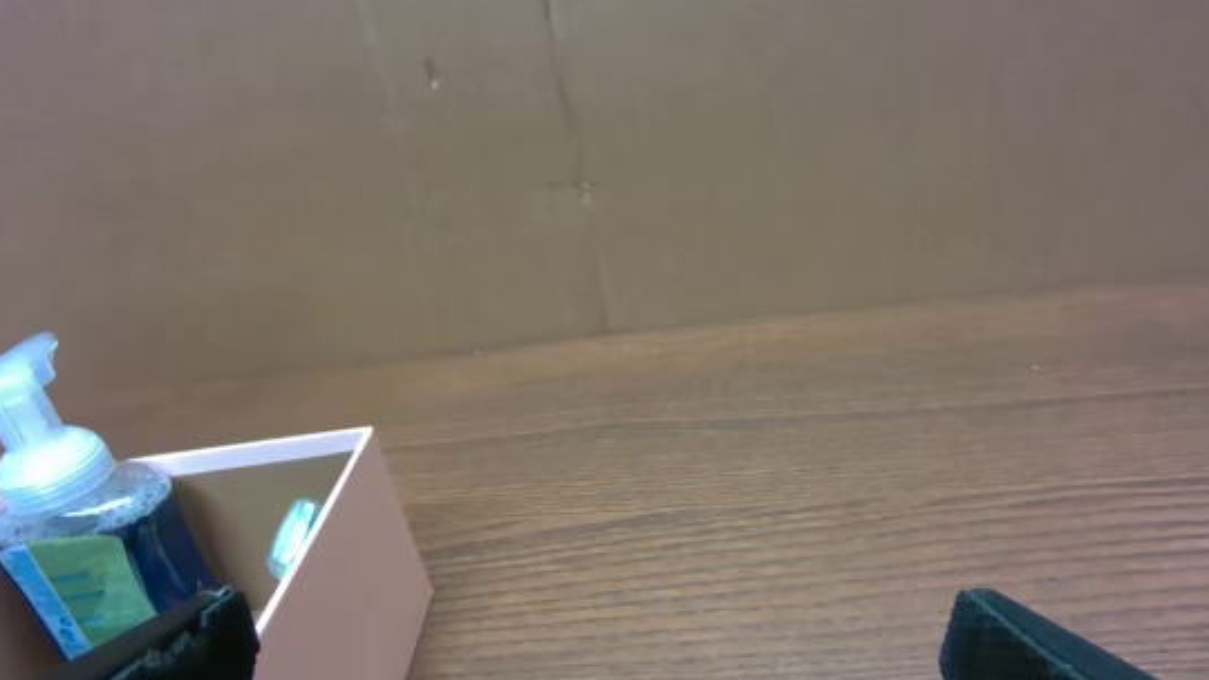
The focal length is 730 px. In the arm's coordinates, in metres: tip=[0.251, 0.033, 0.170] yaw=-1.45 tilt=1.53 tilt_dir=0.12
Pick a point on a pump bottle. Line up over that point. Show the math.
Pump bottle: at (52, 504)
Where the gripper would land: below the image
Offset right in the image ≈ -0.248 m
Offset up in the image ≈ 0.179 m
Image right, in the arm's axes = (cos(yaw), sin(yaw)) = (cos(-1.45), sin(-1.45)) = (0.121, -0.993)
Image up, in the arm's axes = (-sin(yaw), cos(yaw)) = (0.993, 0.121)
Move = offset right * image right + offset up * image up = -0.248 * (0.121, -0.993) + 0.179 * (0.993, 0.121) = (0.148, 0.268) m
New position = tip + move = (0.251, 0.033) + (0.148, 0.268) = (0.399, 0.301) m
Length of the move = sqrt(0.148^2 + 0.268^2) = 0.306 m
Lined up before the move (within 0.02 m)? 0.306 >= 0.02, so no
